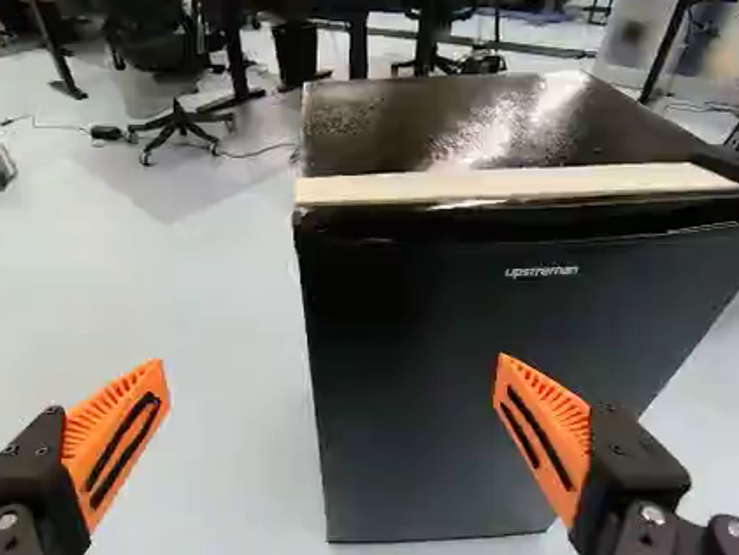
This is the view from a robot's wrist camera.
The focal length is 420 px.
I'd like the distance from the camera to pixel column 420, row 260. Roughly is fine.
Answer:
40 cm
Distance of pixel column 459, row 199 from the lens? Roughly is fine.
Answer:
40 cm
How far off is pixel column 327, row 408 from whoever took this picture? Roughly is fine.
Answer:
55 cm
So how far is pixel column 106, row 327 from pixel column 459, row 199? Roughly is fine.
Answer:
135 cm
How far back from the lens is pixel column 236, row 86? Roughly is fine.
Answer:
302 cm
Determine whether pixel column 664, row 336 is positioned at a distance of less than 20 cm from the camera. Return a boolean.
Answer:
False
